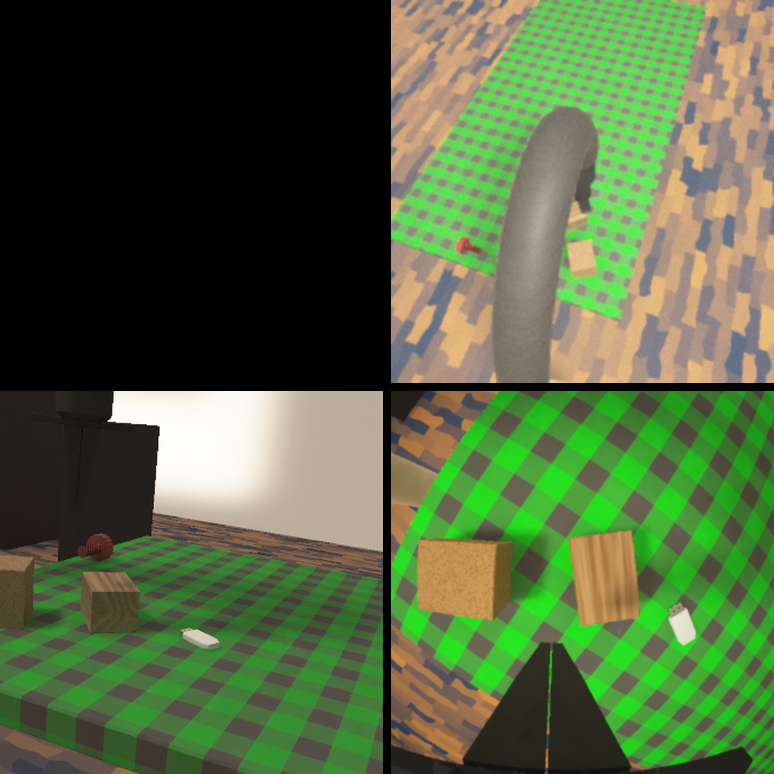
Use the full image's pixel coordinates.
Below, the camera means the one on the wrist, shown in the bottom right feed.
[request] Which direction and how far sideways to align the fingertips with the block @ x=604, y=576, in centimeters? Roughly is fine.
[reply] 4 centimeters right
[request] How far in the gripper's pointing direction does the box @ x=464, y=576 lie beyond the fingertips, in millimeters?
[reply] 54 millimeters
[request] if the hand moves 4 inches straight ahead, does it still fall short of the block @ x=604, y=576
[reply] No
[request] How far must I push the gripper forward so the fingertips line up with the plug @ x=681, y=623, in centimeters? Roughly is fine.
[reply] 10 centimeters
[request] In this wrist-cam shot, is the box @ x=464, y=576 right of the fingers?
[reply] No
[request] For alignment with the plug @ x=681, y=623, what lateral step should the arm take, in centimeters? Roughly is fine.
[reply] 12 centimeters right
